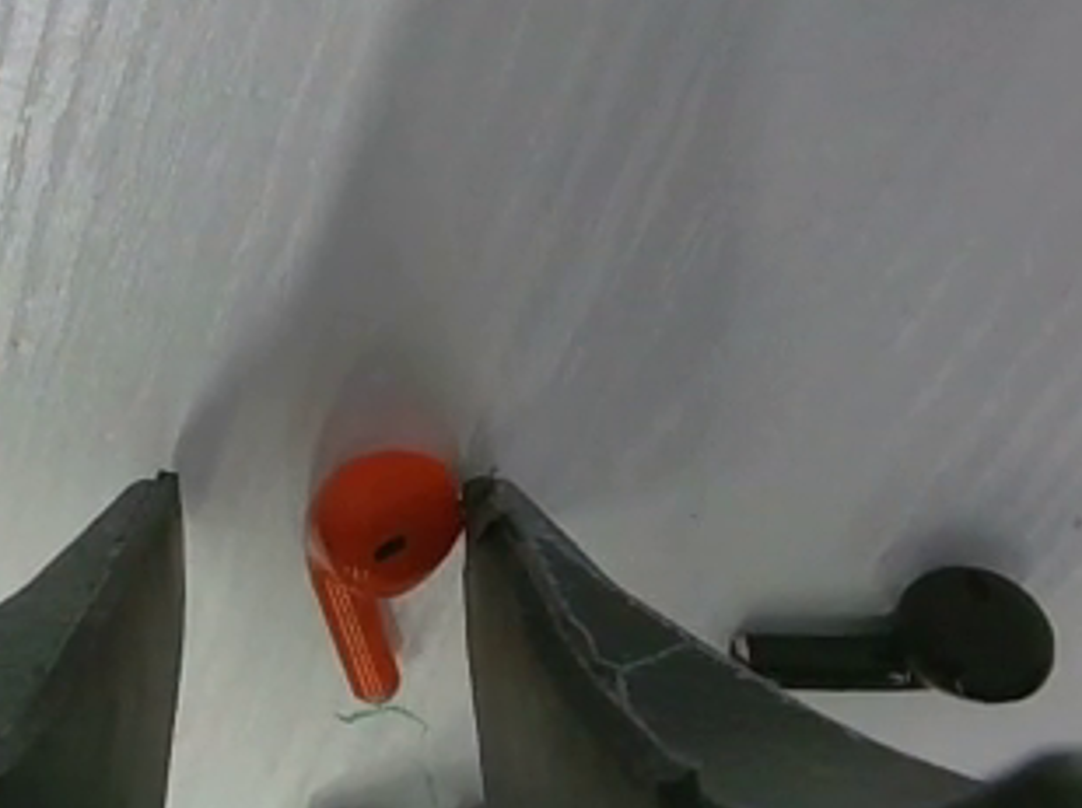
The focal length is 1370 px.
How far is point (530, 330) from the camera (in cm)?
14.2
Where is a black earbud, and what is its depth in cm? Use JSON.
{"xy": [929, 634], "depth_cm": 14.4}
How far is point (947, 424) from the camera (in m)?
0.14
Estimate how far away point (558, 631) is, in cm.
9.9
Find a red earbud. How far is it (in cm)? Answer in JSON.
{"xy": [379, 536], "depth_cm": 14.7}
